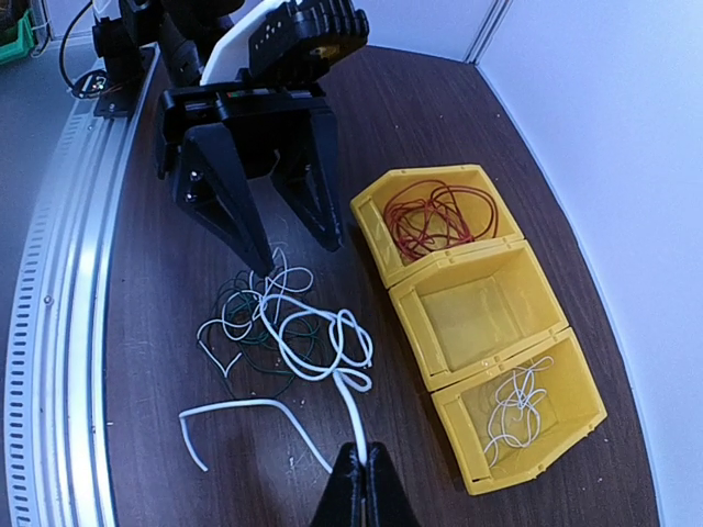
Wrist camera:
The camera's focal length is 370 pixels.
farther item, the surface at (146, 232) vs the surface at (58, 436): The surface at (146, 232).
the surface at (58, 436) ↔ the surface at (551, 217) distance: 76.0 centimetres.
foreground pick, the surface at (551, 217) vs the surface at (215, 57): The surface at (215, 57).
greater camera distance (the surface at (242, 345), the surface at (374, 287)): The surface at (374, 287).
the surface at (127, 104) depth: 45.6 centimetres.
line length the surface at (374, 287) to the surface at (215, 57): 31.9 centimetres.
